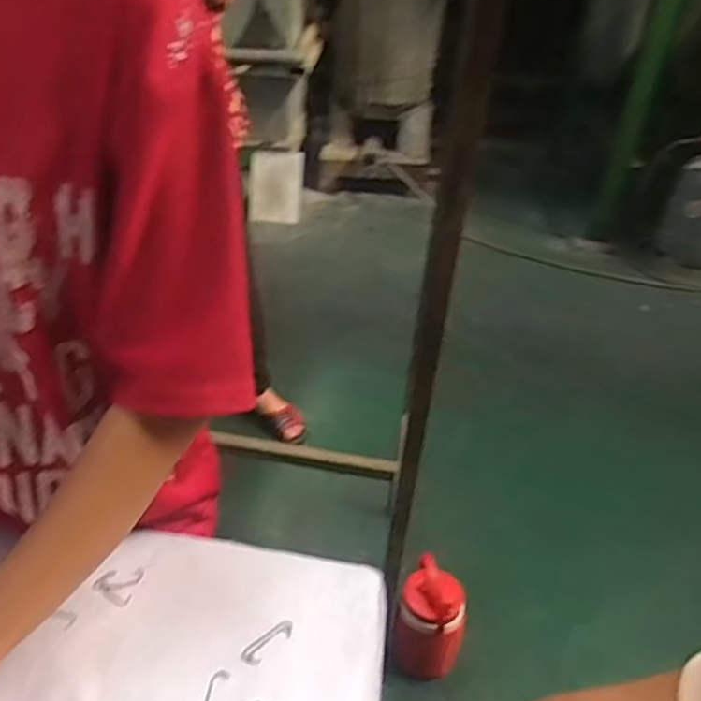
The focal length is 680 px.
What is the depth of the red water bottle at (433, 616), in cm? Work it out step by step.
Endpoints: (432, 554), (407, 676)
Physical size ≈ 23.7 cm
Apparent size = √((432 − 407)² + (676 − 554)²) = 125 px
Distance = focal length × physical size ÷ apparent size = 680 × 23.7 ÷ 125 = 128.9 cm
